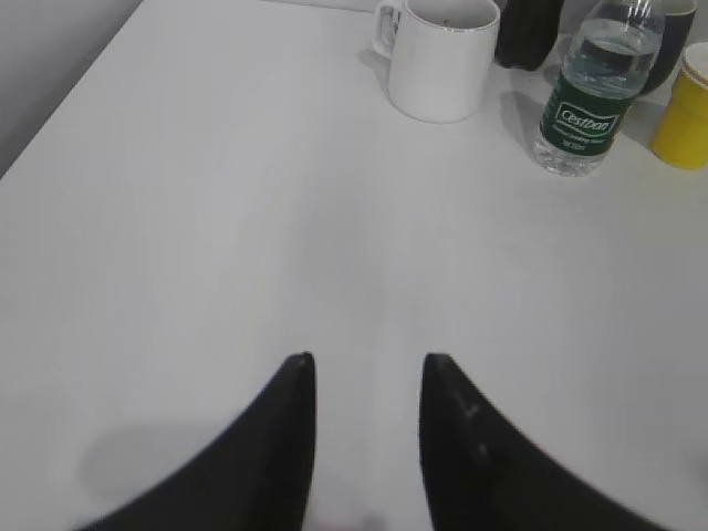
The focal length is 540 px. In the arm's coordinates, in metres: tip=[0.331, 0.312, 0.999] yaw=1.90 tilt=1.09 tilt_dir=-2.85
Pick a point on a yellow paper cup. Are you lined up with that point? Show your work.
Yellow paper cup: at (679, 143)
Where the gripper would land, going straight down: below the picture
Error right in the picture ≈ 0.276 m
Error up in the picture ≈ 0.310 m
Picture right, in the arm's axes = (cos(yaw), sin(yaw)) = (cos(1.90), sin(1.90)) = (-0.323, 0.946)
Picture up, in the arm's axes = (-sin(yaw), cos(yaw)) = (-0.946, -0.323)
Move = error right * picture right + error up * picture up = 0.276 * (-0.323, 0.946) + 0.310 * (-0.946, -0.323) = (-0.382, 0.161) m
New position = tip + move = (0.331, 0.312) + (-0.382, 0.161) = (-0.051, 0.473) m
Length of the move = sqrt((-0.382)^2 + 0.161^2) = 0.415 m
Lined up (within 0.02 m)? 0.415 >= 0.02, so no
